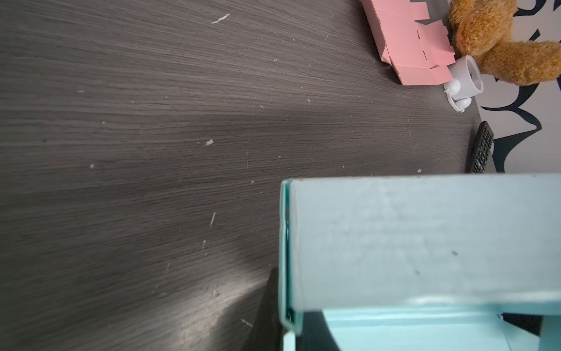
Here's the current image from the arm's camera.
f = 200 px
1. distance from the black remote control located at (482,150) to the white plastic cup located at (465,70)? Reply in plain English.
In the real scene, the black remote control located at (482,150) and the white plastic cup located at (465,70) are separated by 0.169 meters, point to point.
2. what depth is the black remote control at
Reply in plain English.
From the viewpoint of this photo, the black remote control is 0.436 meters away.
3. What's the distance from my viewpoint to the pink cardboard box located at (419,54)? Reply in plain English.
The range from the camera to the pink cardboard box located at (419,54) is 0.397 meters.
